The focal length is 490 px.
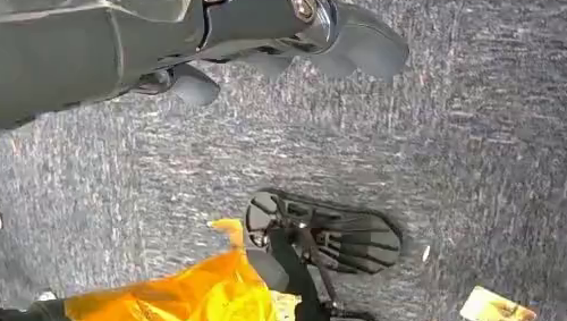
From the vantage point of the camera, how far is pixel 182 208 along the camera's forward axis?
809 mm

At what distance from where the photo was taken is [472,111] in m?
0.61

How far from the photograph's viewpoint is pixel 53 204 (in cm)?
92.0

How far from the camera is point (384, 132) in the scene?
2.140 feet

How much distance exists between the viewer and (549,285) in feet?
2.03

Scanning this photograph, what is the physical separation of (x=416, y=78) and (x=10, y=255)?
2.921 feet

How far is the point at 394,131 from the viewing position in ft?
2.12

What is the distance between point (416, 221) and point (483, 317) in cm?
16.4

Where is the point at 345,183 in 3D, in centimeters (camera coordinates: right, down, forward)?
(8.7, 3.3, 68.9)

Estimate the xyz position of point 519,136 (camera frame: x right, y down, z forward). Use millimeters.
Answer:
(287, -28, 592)

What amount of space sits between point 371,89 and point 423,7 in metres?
0.12

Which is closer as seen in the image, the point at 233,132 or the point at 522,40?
the point at 522,40

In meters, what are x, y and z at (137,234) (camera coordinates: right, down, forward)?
(-0.260, 0.132, 0.859)

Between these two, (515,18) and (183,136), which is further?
(183,136)

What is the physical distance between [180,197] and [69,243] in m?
0.29

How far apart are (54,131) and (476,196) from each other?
716 mm

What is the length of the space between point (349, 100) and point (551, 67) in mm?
241

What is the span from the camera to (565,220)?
0.59m

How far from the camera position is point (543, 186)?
0.59 meters

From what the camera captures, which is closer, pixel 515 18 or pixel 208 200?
pixel 515 18

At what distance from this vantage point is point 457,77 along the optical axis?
1.977ft
